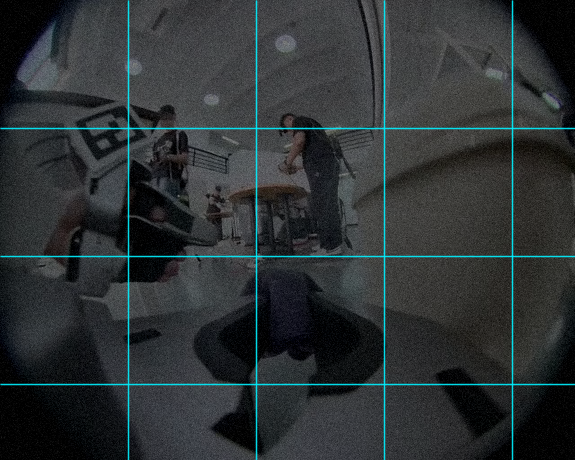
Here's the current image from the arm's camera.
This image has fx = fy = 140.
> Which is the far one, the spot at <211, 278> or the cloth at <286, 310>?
the spot at <211, 278>
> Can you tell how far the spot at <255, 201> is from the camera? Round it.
6 feet
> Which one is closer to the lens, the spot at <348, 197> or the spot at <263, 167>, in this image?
the spot at <263, 167>
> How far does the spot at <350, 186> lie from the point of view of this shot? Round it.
18 feet
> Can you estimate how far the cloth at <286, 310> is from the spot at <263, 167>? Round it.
16 feet
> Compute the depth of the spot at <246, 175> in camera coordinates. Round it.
16 feet
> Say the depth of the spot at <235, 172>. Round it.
17 feet
